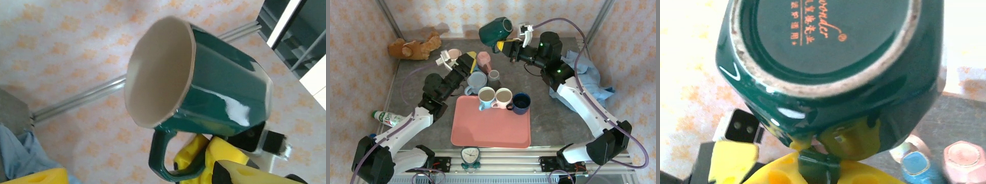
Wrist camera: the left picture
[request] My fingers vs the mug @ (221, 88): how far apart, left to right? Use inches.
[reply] 2.1 inches right, roughly.
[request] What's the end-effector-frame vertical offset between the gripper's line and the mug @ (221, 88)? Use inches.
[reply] Shift 0.2 inches up to line up.
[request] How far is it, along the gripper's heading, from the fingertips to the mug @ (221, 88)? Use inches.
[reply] 2.7 inches forward.
